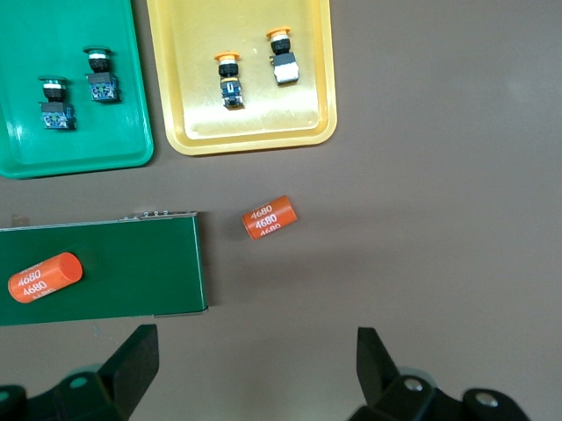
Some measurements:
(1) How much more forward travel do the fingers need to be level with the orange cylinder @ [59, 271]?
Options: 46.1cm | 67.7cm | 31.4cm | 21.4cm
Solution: 31.4cm
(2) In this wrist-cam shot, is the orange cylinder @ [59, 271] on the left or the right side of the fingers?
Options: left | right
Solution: left
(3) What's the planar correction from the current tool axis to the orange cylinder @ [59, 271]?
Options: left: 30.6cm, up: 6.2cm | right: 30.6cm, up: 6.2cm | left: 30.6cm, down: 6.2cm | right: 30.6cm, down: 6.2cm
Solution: left: 30.6cm, down: 6.2cm
